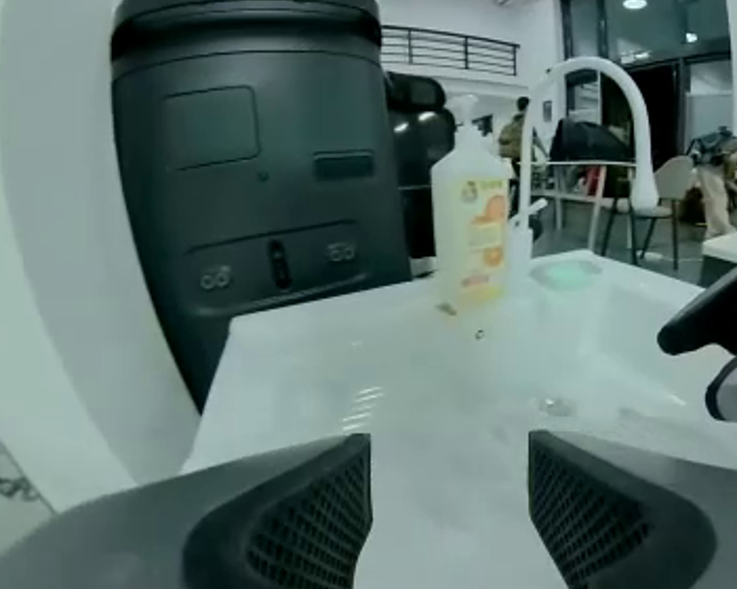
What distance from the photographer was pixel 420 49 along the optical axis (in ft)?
16.18

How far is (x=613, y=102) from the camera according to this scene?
12.707ft

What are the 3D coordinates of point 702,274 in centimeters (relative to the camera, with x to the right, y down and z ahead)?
(99.0, -5.3, 62.7)

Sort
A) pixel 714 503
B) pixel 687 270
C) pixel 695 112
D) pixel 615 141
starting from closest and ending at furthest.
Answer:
1. pixel 714 503
2. pixel 687 270
3. pixel 615 141
4. pixel 695 112

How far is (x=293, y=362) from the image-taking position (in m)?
0.40

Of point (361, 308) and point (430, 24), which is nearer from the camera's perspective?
point (361, 308)

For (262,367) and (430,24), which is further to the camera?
(430,24)

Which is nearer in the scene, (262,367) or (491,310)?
(262,367)

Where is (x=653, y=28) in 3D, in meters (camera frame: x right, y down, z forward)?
(4.078, -4.206, 2.661)

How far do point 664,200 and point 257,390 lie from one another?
2.48m

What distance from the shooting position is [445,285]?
0.45 m

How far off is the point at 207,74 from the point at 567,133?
9.200 feet

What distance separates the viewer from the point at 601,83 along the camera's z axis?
3977mm

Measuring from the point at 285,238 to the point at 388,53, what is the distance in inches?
237.60

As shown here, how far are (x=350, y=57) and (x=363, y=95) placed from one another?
75 millimetres

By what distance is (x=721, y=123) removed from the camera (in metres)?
2.27

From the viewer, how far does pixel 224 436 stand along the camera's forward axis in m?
0.28

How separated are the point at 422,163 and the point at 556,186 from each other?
222.2 cm

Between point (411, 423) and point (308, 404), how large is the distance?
11.0 centimetres

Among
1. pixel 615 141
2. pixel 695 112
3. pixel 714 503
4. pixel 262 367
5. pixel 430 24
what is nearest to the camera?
pixel 714 503

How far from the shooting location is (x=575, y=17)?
12.934 feet

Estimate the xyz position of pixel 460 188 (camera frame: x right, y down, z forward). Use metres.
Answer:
(0.111, -0.135, 0.374)

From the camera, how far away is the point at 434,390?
0.36 metres
